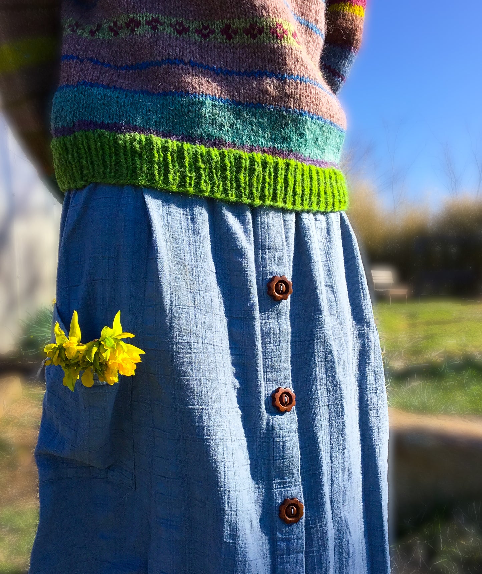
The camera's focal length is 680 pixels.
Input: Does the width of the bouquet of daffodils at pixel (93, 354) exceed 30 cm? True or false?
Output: False
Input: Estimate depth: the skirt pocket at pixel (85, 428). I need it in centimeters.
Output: 84.6
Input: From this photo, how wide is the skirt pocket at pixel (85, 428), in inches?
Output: 5.2
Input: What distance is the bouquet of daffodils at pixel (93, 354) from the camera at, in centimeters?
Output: 80.8
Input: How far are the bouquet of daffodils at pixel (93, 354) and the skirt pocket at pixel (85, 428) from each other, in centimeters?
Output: 10.5
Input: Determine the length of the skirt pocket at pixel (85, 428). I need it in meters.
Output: 0.232
